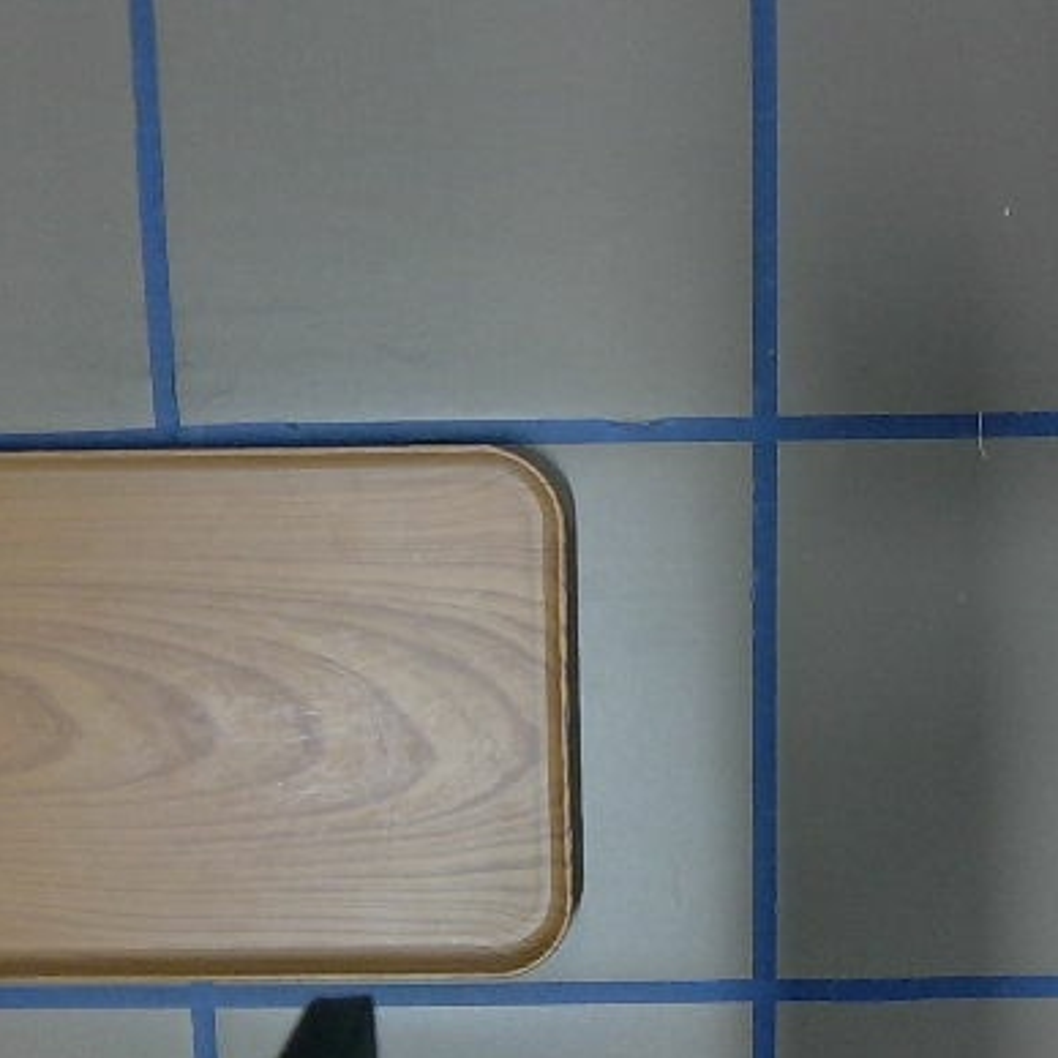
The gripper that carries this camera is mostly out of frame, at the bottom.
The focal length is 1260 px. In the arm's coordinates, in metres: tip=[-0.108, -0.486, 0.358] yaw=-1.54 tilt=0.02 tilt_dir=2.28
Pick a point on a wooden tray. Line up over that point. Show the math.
Wooden tray: at (173, 713)
Going straight down, the gripper lands at: (698, 605)
Gap right in the picture ≈ -0.219 m
Gap up in the picture ≈ -0.042 m
Picture right, in the arm's axes = (cos(yaw), sin(yaw)) = (cos(-1.54), sin(-1.54)) = (0.031, -1.000)
Picture up, in the arm's axes = (-sin(yaw), cos(yaw)) = (1.000, 0.031)
Move = gap right × picture right + gap up × picture up = -0.219 × (0.031, -1.000) + (-0.042) × (1.000, 0.031) = (-0.049, 0.218) m
Target = tip + move = (-0.108, -0.486) + (-0.049, 0.218) = (-0.157, -0.268) m
Distance to move = √((-0.049)² + 0.218²) = 0.223 m
Lined up before moving (within 0.02 m)? 0.223 ≥ 0.02, so no
